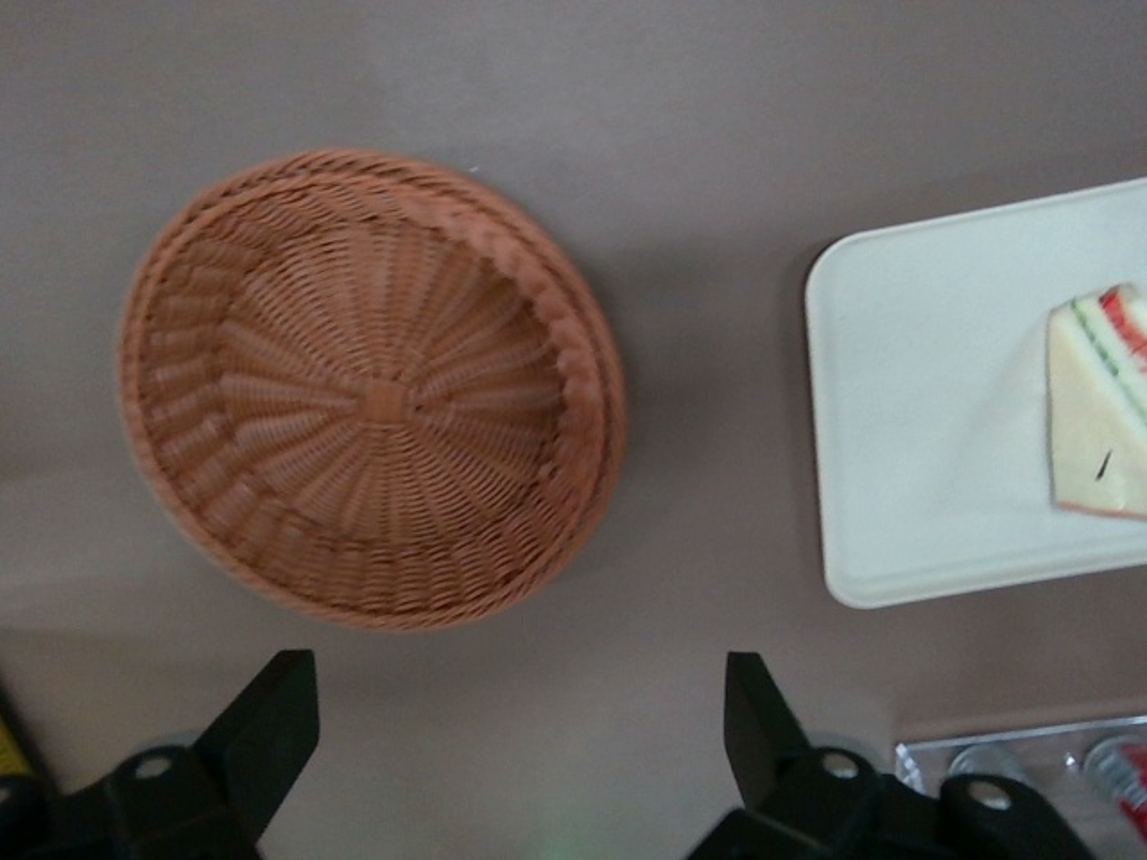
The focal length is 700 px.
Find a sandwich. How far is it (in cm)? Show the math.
Position in the image: (1097, 404)
Edges: (1095, 294), (1095, 513)
Span in the image = 513 − 294 = 219 px
Real span ≈ 13.7 cm
Depth = focal length × real span ÷ span in the image = 700 × 13.7 ÷ 219 = 43.8 cm
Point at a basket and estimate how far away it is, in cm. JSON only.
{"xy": [368, 386], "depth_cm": 43.7}
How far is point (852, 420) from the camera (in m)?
0.46
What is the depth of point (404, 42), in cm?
37.8
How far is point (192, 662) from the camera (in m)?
0.53
